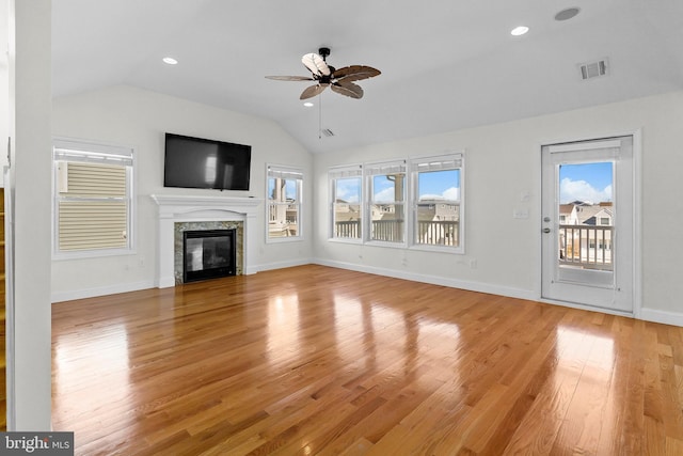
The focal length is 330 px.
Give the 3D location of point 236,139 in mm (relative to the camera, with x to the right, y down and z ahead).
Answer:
(-2005, -1689, 6336)

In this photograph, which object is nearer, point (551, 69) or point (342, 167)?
point (551, 69)

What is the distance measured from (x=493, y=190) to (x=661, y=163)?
186 centimetres

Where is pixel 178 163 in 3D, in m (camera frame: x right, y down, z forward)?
(-2.71, -1.07, 5.54)

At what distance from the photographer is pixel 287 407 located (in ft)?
6.90

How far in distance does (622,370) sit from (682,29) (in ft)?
9.81

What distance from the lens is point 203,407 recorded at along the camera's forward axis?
2.09 m

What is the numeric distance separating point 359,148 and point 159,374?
18.0 ft

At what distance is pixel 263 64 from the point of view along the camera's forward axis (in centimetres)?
420

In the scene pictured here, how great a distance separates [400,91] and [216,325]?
4.10 meters

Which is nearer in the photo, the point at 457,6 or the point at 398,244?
the point at 457,6

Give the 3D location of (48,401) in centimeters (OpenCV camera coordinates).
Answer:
(-130, 76, 147)

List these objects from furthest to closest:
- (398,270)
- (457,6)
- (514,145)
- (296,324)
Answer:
1. (398,270)
2. (514,145)
3. (296,324)
4. (457,6)

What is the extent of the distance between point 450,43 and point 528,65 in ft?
3.52

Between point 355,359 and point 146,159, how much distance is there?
456 cm

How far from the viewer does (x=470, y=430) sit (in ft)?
6.19

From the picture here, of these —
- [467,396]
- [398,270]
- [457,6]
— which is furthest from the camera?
[398,270]

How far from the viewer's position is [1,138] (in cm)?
322

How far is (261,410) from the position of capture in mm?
2066

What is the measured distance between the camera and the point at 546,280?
15.3ft

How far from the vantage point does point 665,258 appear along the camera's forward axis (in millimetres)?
3748

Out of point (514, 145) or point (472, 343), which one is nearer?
point (472, 343)

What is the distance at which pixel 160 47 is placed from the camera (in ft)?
12.3
